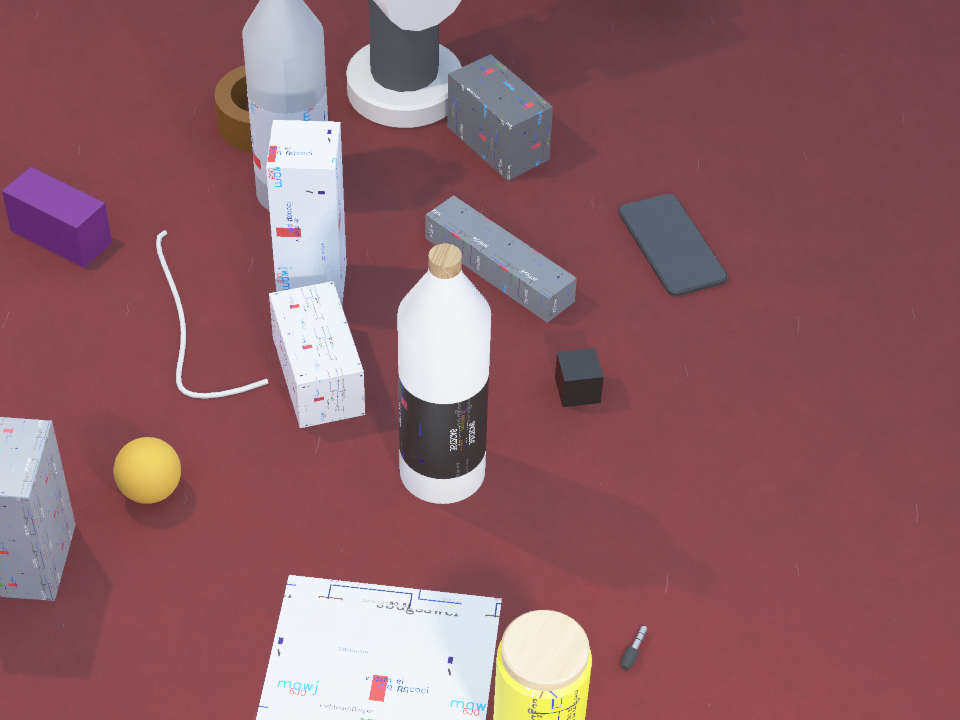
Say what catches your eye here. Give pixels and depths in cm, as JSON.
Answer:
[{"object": "jar", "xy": [542, 669], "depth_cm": 159.9}, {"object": "box", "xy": [502, 258], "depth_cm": 209.1}]

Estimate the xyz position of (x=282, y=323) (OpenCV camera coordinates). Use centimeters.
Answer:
(-20.7, -3.8, 197.4)

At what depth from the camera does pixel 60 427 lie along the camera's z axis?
1.964 m

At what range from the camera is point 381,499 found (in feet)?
6.267

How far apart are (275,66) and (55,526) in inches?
21.90

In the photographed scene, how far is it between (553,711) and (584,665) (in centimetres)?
5.1

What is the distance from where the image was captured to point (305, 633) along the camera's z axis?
1.799m

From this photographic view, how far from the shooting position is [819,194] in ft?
7.318

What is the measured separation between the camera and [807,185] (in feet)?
7.352

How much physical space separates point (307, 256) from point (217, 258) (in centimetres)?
16.0

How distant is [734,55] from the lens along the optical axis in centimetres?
240.2

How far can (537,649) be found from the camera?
5.290ft

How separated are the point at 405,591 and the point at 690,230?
1.954 ft

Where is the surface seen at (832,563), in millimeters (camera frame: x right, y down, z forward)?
(350, 202, 1869)

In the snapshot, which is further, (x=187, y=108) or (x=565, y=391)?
(x=187, y=108)

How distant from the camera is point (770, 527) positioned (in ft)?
6.225

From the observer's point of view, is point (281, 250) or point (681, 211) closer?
point (281, 250)

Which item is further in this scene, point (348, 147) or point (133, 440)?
point (348, 147)
